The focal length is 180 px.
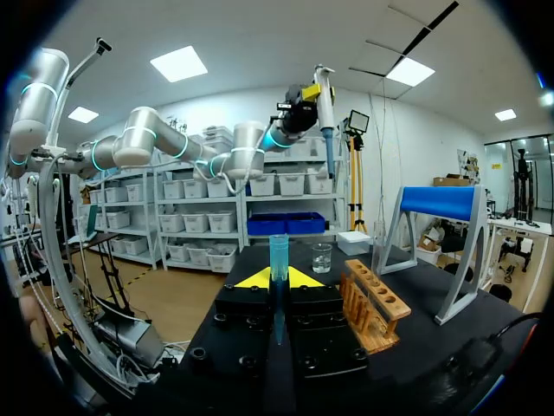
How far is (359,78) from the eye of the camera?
203.7 centimetres

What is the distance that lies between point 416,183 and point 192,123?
3869 millimetres

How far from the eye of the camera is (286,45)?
1.477 metres

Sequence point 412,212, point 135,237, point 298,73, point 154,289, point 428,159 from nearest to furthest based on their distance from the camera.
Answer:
point 412,212
point 154,289
point 298,73
point 135,237
point 428,159

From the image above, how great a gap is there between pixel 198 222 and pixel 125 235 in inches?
71.83

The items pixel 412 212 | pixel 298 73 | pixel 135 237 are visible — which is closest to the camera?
pixel 412 212

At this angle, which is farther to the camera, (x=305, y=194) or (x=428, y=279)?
(x=305, y=194)

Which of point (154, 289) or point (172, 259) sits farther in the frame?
point (172, 259)

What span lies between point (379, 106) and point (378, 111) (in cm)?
11.7

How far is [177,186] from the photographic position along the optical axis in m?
2.014

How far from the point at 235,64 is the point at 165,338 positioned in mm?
2921

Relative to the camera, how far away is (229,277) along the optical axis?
53.1 cm

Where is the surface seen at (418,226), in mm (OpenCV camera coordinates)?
(2398, 420, 2497)

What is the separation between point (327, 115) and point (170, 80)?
2.654 m

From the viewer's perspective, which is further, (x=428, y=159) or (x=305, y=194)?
(x=428, y=159)

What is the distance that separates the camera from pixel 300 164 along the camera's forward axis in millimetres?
2318

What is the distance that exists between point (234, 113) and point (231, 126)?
23.2cm

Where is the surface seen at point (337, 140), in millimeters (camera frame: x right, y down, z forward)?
(649, -709, 1952)

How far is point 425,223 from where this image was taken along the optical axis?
2499 millimetres

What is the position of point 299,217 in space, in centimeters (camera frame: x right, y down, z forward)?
(23.4, 19.7, 232.0)

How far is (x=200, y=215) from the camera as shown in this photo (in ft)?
6.621

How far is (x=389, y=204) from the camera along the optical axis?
254.0cm

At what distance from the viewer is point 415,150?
8.216 ft
